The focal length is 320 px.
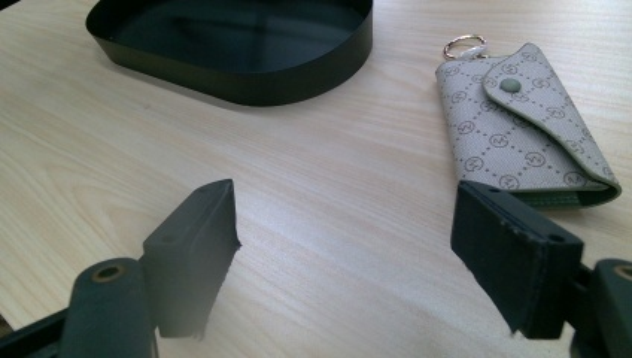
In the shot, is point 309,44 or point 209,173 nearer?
point 209,173

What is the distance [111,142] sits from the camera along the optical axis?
0.793 ft

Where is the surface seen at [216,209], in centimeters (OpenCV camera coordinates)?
(-2.5, 0.8, 8.3)

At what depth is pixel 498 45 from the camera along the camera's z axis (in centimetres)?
23.8

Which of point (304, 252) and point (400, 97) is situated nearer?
point (304, 252)

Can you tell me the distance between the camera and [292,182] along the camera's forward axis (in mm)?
192

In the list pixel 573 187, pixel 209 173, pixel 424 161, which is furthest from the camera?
pixel 209 173

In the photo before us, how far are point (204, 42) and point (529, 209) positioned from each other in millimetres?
308

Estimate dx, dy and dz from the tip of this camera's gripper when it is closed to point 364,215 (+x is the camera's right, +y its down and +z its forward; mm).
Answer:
(17, 11, 59)

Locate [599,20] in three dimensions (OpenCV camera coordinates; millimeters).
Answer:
(211, -118, 238)

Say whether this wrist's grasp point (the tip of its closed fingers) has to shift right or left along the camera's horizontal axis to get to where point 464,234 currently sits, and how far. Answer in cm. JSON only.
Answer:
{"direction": "right", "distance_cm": 3.4}

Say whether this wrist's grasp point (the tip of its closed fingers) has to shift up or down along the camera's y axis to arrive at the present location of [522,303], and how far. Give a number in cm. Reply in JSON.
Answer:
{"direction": "down", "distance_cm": 1.9}

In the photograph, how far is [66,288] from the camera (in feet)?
0.568

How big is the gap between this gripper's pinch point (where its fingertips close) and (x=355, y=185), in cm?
7.3

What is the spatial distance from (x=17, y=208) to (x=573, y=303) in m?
0.293

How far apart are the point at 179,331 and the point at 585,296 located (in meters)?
0.084

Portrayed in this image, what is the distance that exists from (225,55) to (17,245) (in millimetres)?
202

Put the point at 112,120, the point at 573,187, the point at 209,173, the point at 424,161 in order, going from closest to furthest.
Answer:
the point at 573,187 < the point at 424,161 < the point at 209,173 < the point at 112,120

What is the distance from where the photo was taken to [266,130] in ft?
0.729

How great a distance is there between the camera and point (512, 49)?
0.233 meters

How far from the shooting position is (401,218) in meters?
0.168

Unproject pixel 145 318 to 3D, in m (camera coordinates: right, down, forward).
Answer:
(-0.027, 0.022, 0.052)

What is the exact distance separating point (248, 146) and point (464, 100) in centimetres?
13.5

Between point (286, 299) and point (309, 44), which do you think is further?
point (309, 44)

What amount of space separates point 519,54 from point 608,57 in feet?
0.256

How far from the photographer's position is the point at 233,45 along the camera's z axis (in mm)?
293

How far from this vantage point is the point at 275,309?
0.492 feet
